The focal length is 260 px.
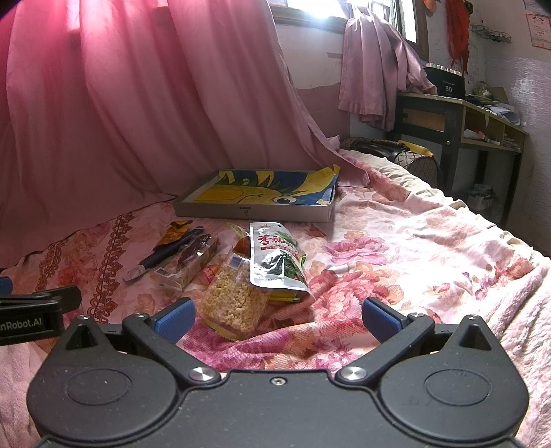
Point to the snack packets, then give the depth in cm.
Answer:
(238, 272), 33.0 cm

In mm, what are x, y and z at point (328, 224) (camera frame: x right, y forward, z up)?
(101, 518, 26)

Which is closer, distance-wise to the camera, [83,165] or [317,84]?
[83,165]

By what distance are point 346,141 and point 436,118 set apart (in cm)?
37.0

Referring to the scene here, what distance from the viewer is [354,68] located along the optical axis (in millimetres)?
789

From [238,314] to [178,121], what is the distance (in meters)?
0.580

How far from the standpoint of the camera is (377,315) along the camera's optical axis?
110mm

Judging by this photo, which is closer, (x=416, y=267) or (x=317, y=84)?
(x=416, y=267)

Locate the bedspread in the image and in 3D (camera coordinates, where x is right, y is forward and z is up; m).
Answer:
(396,248), at (0.212, 0.431, -0.020)

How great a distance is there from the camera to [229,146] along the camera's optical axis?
0.691 m

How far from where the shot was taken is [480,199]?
52.97 inches

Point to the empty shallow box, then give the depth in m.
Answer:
(255,212), 0.511 m

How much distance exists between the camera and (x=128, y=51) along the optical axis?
448 mm

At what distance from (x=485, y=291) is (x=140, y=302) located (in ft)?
1.778

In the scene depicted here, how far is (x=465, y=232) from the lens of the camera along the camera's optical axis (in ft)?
1.286

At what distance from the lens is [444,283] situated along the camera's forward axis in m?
0.325

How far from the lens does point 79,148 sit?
0.532 m

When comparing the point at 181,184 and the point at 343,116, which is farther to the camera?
the point at 343,116

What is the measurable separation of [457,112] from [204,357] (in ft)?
3.198

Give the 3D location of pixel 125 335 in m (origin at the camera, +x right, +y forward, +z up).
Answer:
(-0.055, 0.076, -0.035)
